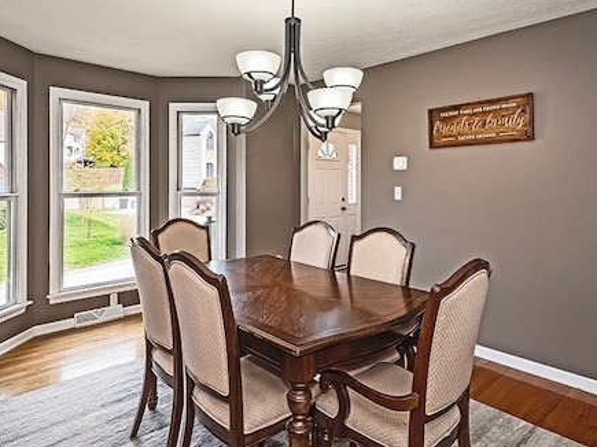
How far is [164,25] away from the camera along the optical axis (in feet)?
10.1

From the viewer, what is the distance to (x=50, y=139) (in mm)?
3831

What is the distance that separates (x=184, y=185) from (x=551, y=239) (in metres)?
3.25

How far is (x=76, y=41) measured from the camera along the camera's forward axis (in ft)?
11.2

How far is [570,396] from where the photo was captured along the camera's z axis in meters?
2.93

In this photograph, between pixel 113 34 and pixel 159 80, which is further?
pixel 159 80

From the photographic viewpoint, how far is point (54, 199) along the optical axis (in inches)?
154

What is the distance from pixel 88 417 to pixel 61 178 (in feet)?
7.26

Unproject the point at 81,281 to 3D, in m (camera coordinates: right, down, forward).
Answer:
(-1.99, 0.53, 4.20)

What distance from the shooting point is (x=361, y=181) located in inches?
177

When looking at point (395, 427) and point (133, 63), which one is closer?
point (395, 427)

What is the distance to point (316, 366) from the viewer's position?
170 centimetres

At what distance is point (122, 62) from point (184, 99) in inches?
27.0

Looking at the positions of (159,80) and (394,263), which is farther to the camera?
(159,80)

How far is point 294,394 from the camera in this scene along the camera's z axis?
1.69 metres

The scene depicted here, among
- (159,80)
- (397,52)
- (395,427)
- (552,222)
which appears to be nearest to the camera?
(395,427)

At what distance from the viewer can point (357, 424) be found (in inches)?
68.2

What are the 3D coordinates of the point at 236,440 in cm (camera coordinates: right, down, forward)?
(-22, 77, 168)

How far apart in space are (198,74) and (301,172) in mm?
1484

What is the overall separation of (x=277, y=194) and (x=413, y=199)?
1.48 meters

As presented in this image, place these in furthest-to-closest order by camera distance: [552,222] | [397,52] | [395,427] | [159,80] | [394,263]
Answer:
1. [159,80]
2. [397,52]
3. [552,222]
4. [394,263]
5. [395,427]

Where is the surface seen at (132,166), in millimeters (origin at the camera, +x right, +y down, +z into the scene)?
(-1606, -558, 4346)

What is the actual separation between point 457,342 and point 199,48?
301 cm
